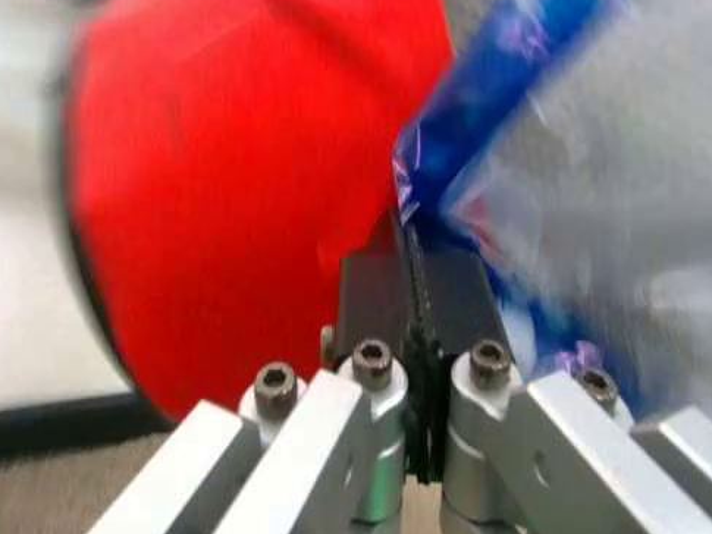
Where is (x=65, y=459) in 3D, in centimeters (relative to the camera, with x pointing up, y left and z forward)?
(-14.0, 28.1, 46.6)

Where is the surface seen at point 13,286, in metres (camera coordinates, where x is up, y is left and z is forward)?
(-0.012, 0.276, 0.383)

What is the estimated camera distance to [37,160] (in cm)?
33.6

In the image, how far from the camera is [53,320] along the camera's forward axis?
16.40 inches

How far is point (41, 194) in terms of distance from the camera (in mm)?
361

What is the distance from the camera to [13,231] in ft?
1.193

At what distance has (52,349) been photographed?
1.405 ft

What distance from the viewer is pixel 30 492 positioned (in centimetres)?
43.0

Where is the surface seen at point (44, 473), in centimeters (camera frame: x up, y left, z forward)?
(-14.3, 28.9, 44.7)

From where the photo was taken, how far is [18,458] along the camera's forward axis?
1.447 ft

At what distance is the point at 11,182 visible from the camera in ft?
1.118

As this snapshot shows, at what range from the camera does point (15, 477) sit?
0.430m
